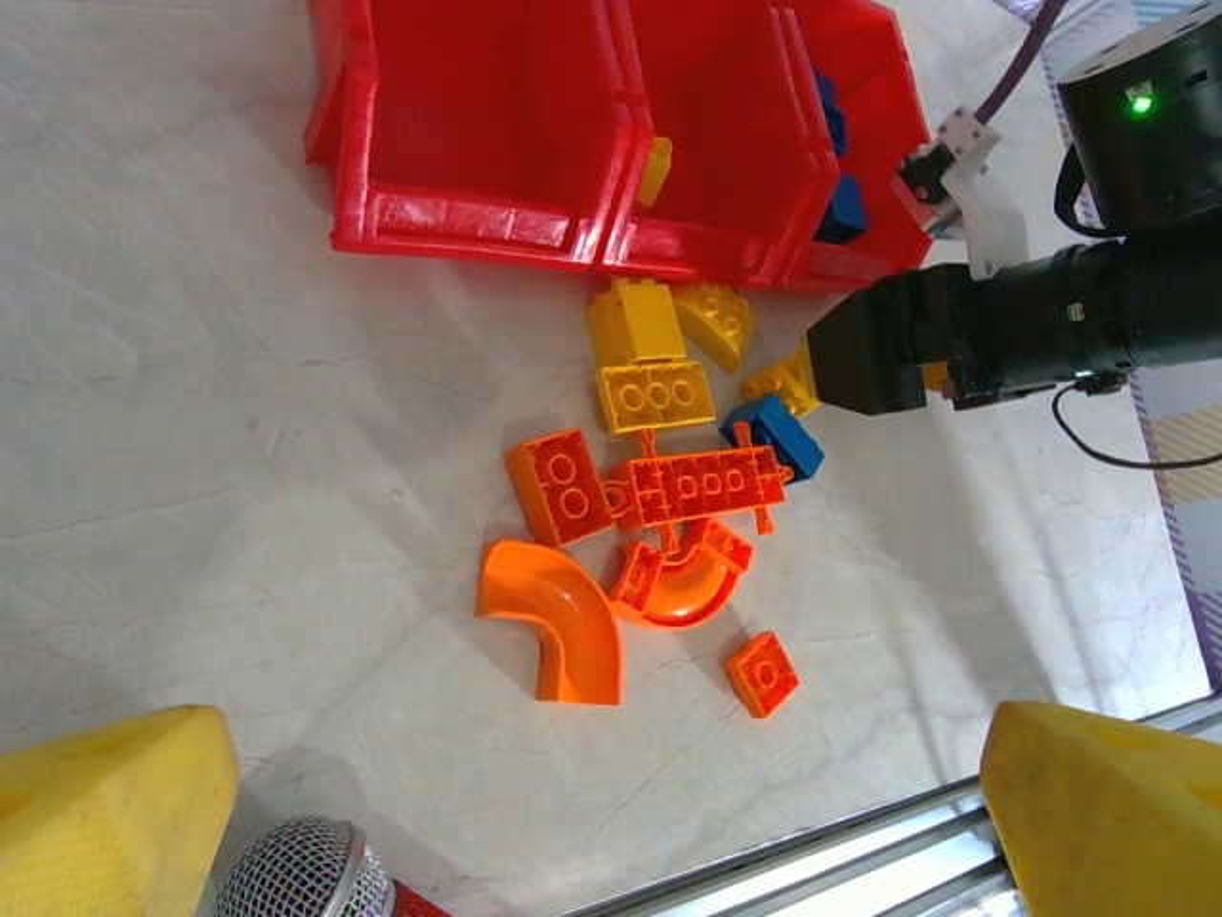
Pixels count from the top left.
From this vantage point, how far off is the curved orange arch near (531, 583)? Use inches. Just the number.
12.5

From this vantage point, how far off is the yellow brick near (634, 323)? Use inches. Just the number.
14.2

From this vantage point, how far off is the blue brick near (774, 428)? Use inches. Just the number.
15.6

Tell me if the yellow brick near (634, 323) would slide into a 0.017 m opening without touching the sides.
no

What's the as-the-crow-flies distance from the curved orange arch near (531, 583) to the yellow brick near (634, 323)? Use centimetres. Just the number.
13.3

